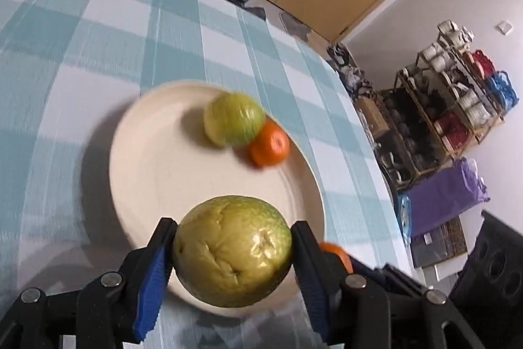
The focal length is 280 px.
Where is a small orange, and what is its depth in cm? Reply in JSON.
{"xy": [270, 147], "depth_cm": 25.4}
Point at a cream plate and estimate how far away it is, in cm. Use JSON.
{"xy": [166, 168], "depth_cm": 21.2}
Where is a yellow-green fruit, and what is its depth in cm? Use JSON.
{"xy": [232, 247], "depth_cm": 9.2}
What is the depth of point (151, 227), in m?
0.180
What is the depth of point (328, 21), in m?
2.239
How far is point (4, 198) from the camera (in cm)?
13.1
